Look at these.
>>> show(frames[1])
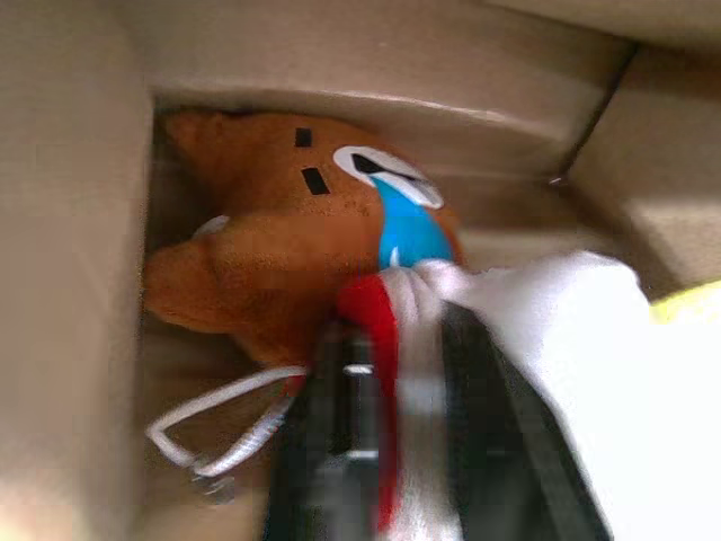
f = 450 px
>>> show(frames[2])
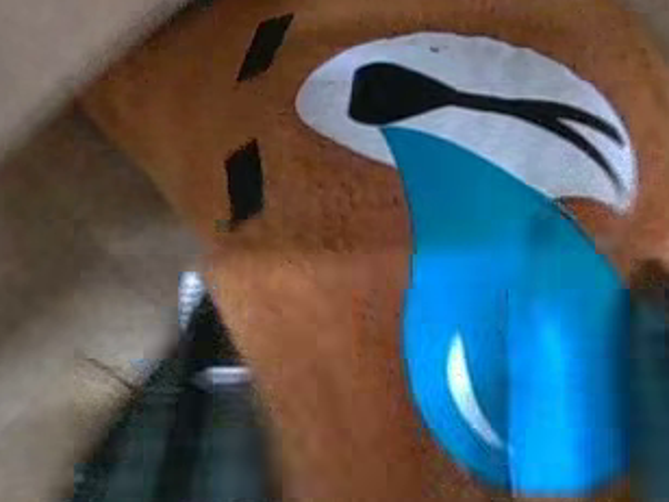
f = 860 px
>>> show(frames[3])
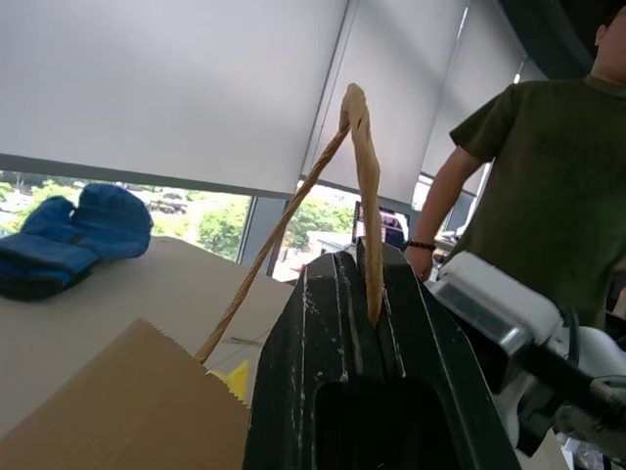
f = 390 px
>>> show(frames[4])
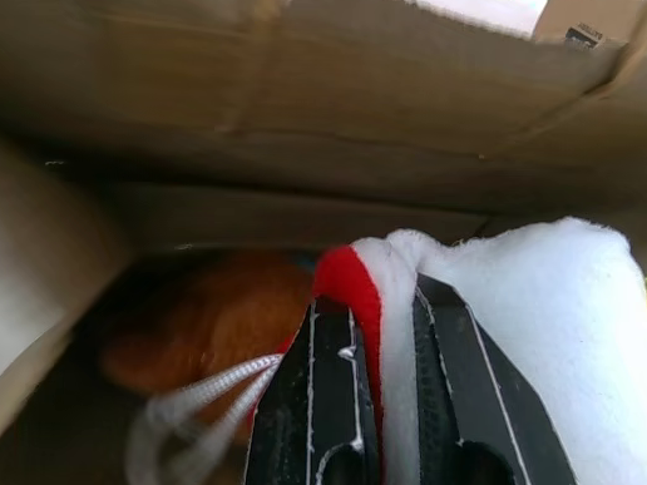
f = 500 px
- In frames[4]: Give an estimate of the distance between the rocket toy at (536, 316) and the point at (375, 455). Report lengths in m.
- 0.044 m
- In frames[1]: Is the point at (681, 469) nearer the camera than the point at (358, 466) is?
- no
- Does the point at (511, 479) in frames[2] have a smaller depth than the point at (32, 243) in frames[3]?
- yes
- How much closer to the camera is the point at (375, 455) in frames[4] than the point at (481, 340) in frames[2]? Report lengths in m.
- 0.021 m
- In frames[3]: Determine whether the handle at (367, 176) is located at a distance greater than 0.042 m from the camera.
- yes
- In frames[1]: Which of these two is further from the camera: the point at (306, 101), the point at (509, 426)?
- the point at (306, 101)
